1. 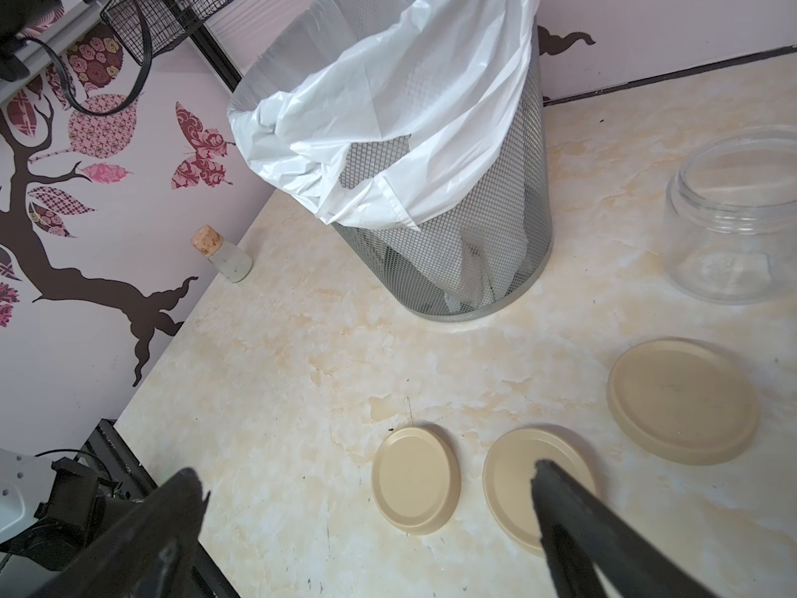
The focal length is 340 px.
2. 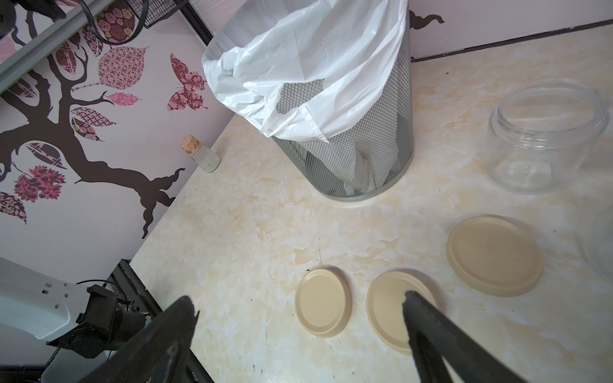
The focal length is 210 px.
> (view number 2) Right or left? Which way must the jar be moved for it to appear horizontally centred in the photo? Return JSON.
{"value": "left"}
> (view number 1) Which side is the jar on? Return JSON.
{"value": "right"}
